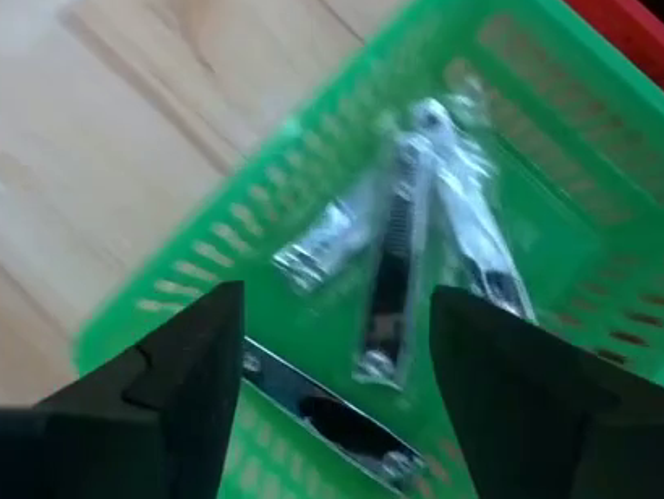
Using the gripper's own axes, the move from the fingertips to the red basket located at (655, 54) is nine centimetres right, five centimetres up and five centimetres forward.
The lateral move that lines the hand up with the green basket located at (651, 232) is ten centimetres right.
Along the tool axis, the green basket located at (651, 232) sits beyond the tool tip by five centimetres.
